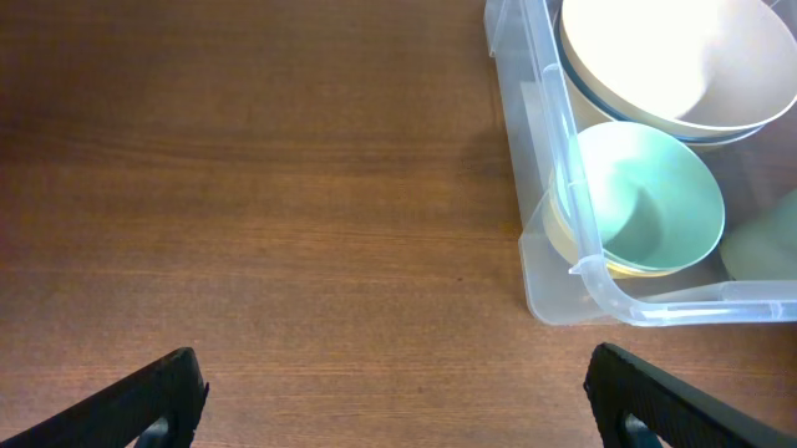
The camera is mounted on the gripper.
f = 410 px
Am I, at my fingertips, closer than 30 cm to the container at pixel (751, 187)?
no
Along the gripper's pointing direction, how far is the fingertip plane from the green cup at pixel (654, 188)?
23.8 cm
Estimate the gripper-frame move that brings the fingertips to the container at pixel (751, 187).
right 33.4 cm, then down 6.2 cm, then forward 28.6 cm
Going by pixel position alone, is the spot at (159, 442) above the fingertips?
no
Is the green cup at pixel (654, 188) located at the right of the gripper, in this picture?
yes
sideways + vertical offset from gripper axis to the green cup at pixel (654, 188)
right 20.9 cm, then down 4.5 cm
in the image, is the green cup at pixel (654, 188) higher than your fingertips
yes
